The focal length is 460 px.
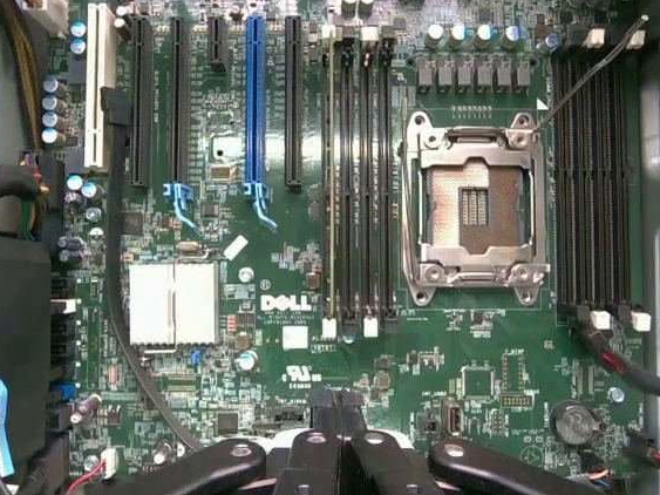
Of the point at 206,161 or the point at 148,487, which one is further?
the point at 206,161

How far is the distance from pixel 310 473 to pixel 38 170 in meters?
0.21

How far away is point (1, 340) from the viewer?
0.589ft

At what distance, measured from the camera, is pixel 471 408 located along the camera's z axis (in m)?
0.24

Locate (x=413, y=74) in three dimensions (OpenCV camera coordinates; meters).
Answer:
(0.045, -0.093, 0.255)

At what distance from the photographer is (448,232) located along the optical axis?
0.807 ft

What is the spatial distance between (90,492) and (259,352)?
11.5cm

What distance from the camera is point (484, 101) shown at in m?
0.25

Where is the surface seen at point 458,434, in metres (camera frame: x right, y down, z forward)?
(0.068, 0.098, 0.241)

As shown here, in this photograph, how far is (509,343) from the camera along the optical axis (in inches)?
9.70

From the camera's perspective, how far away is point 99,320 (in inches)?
9.46

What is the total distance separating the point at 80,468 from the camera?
0.23 meters

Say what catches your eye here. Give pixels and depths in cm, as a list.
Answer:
- silver heatsink (174, 304): 23.5 cm
- open CPU socket (477, 208): 24.9 cm

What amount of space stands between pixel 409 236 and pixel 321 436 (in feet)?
0.50

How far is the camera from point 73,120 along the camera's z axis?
0.25m

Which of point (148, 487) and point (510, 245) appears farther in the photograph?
point (510, 245)

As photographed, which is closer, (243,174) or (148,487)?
(148,487)

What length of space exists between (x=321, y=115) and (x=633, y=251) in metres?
0.18
